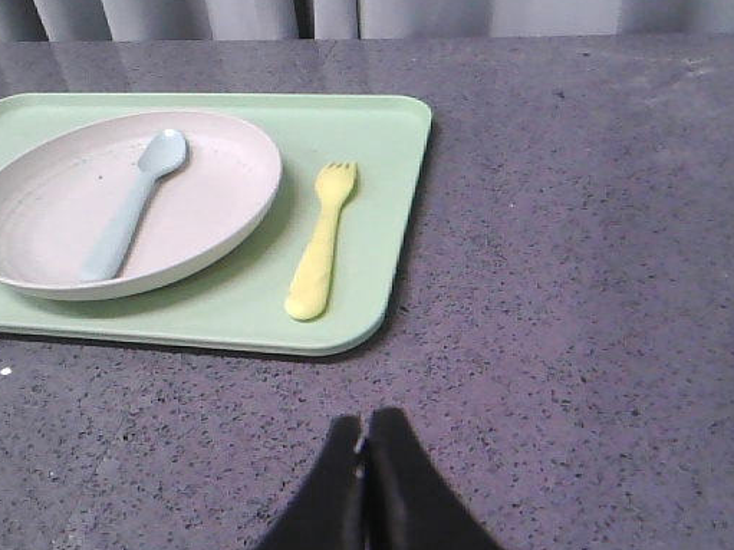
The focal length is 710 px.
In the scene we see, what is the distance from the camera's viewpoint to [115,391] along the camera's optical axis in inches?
13.98

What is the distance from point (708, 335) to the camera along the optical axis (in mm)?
348

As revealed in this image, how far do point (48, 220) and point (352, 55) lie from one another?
30.4 cm

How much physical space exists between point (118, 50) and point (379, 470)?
67.9cm

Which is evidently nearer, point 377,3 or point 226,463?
point 226,463

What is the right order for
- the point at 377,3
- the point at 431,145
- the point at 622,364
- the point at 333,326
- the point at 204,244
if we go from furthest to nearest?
the point at 377,3 → the point at 431,145 → the point at 204,244 → the point at 333,326 → the point at 622,364

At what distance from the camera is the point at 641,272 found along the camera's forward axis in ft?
1.268

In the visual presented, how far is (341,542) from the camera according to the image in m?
0.076

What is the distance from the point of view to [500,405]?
12.89 inches

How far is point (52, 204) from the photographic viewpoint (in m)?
0.474

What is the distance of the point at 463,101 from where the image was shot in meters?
0.551

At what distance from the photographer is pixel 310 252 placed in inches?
16.34

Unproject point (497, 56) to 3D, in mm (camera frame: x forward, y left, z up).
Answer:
(604, -111, 186)

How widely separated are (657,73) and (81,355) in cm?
46.2

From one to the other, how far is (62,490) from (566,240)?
0.961 feet

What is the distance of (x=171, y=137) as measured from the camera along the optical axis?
0.507 metres

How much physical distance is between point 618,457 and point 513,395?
2.06 inches

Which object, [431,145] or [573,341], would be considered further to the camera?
[431,145]

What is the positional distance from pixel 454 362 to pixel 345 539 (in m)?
0.277

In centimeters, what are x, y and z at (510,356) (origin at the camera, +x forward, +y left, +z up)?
(34.9, -7.1, -4.0)

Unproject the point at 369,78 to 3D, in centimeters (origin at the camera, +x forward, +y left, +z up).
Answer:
(59.5, -0.2, 16.5)

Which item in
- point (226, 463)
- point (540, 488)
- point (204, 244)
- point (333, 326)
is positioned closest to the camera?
point (540, 488)

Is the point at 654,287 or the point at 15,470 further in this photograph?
the point at 654,287
